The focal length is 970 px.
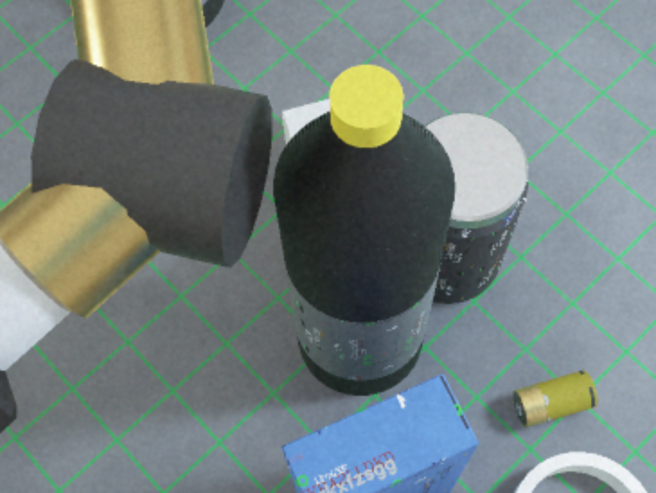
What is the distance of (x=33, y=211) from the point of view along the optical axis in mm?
402

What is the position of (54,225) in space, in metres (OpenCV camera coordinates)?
(-0.112, -0.008, 0.399)

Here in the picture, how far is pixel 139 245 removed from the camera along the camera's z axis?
0.41 m

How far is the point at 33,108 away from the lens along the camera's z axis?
761mm

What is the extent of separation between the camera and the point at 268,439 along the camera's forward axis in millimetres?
653

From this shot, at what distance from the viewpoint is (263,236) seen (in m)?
0.71

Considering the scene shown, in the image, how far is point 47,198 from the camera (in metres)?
0.40

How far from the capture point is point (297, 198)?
0.45m

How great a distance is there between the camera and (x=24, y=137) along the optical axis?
2.463ft
